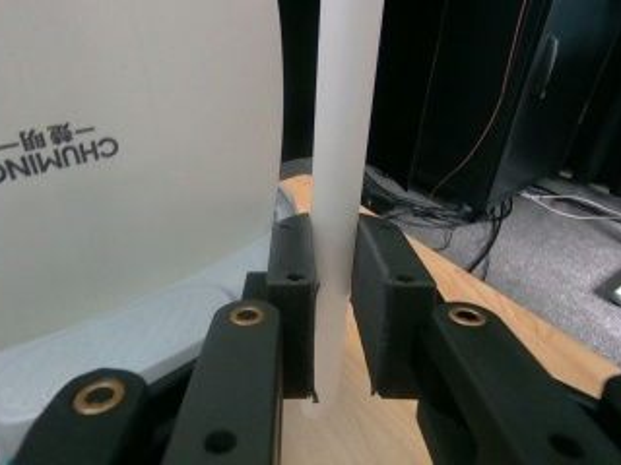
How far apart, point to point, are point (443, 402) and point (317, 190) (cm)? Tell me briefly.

Best guess: 5.2 cm.

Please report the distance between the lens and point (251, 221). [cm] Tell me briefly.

It's about 17.2 cm away.

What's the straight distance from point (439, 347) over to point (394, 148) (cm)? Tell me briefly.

Approximately 161.8 cm.

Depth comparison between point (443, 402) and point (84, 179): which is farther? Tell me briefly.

point (84, 179)

